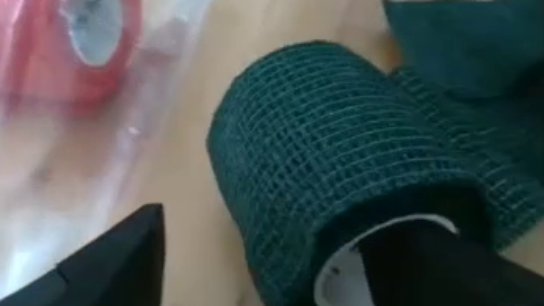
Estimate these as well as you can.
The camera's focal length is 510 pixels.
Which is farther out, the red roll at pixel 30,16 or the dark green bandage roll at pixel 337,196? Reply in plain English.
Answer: Looks like the red roll.
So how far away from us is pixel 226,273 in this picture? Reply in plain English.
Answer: It's about 14.2 centimetres away.
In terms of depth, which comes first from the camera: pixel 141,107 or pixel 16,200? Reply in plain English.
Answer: Closer: pixel 16,200
